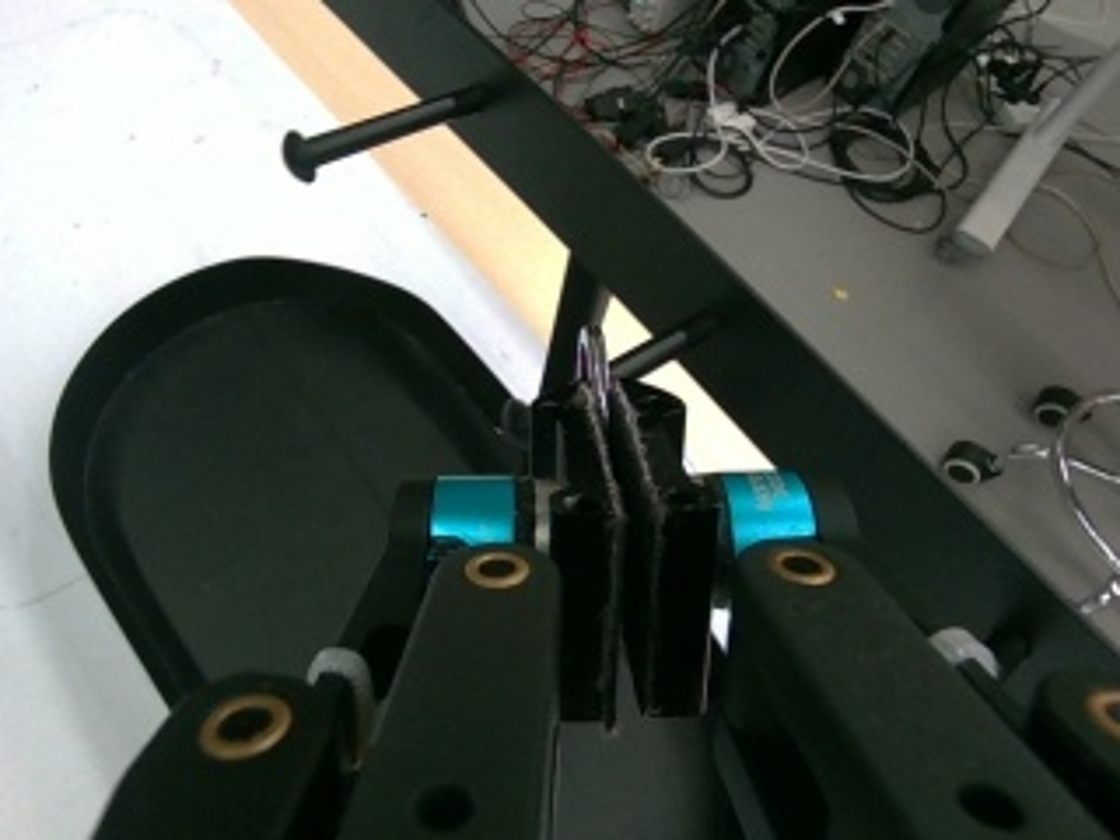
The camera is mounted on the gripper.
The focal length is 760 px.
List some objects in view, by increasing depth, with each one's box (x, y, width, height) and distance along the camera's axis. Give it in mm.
1. black metal rod: [612, 315, 106, 63]; 129 mm
2. black metal rod: [284, 84, 202, 98]; 131 mm
3. black tray: [49, 259, 469, 445]; 299 mm

